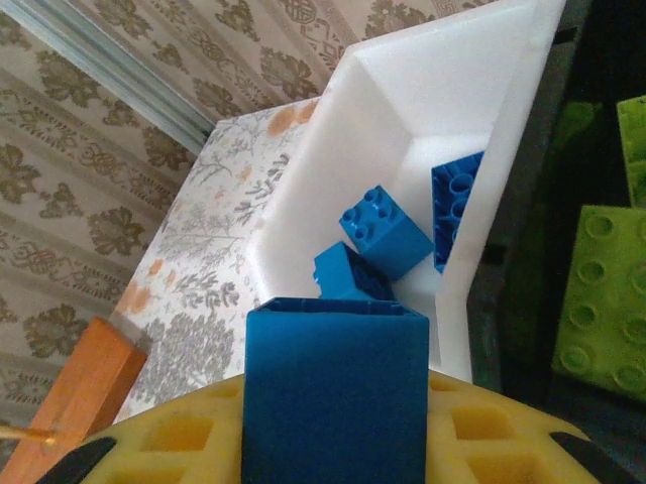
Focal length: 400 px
[request] In terms of distance to the camera, which is greater: the blue lego at pixel column 334, row 388 or the orange mat at pixel column 76, row 398?
[reply] orange mat
[request] How far into the scene is point column 108, row 436, counting from the camera, in inches?
[reply] 2.5
[request] Given point column 547, row 116 and point column 342, row 223, return the one farther from the camera.
[reply] point column 342, row 223
[request] Tell me which of point column 420, row 66 and point column 61, row 123 sits nearer to the lens.
[reply] point column 420, row 66
[request] In this image, which is closer: point column 229, row 351 or point column 241, row 439?
[reply] point column 241, row 439
[request] Kindly provide the distance between the blue lego at pixel column 334, row 388 and point column 241, row 439. Measure in inches.
[reply] 0.7
